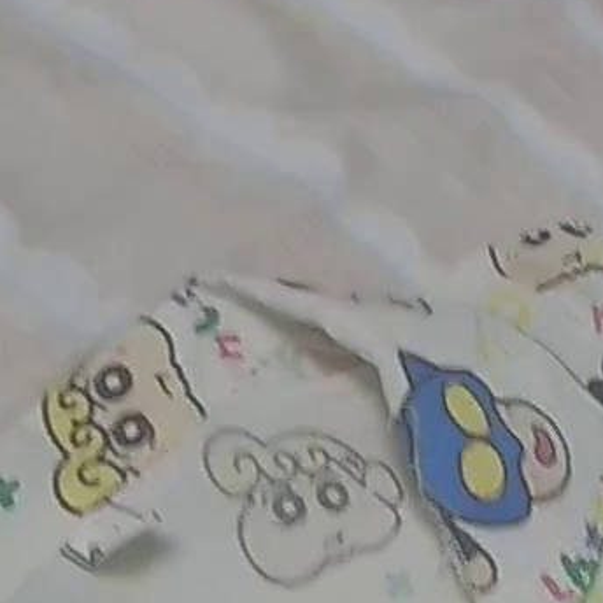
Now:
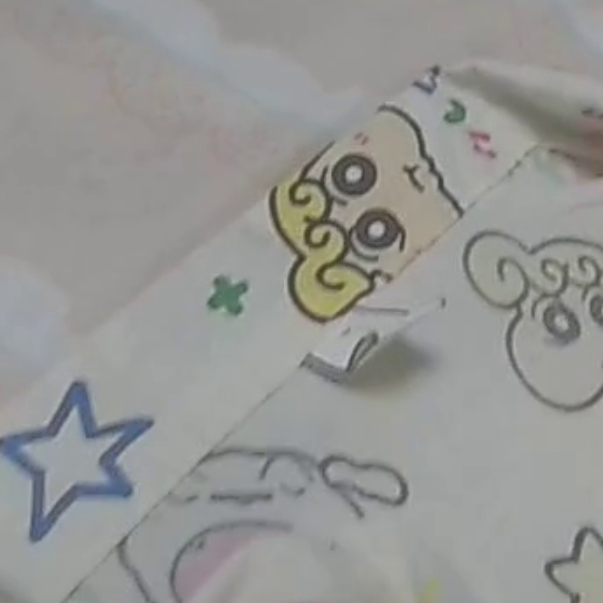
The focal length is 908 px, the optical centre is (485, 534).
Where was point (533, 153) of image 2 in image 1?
[278, 351]
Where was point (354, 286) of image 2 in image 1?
[109, 481]
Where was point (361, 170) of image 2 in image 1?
[120, 378]
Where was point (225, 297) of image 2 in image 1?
[0, 493]
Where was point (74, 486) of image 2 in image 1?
out of view
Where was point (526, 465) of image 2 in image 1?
out of view
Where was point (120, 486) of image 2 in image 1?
out of view
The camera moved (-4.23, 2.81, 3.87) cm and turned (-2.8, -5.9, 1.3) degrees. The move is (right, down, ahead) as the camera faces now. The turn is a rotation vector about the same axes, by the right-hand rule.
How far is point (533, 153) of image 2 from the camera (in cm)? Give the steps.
Same point in image 1: (278, 351)
Lens distortion: too large to triangulate
Depth by eye ≈ 19.1 cm
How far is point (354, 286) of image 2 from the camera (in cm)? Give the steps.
Same point in image 1: (109, 481)
Lens distortion: too large to triangulate
Depth by eye ≈ 17.5 cm
